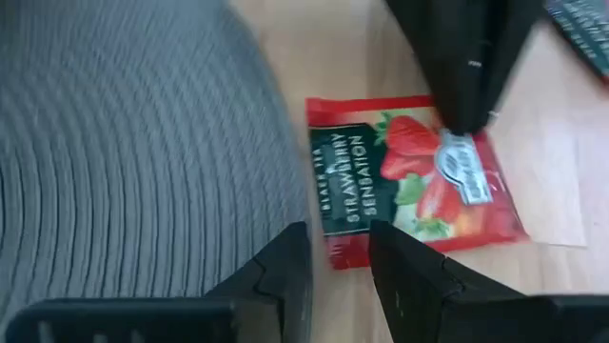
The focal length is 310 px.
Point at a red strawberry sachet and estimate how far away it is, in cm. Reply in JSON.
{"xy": [409, 175], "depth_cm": 12.5}
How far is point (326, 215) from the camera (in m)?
0.12
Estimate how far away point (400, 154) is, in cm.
12.7
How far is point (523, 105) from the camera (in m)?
0.14
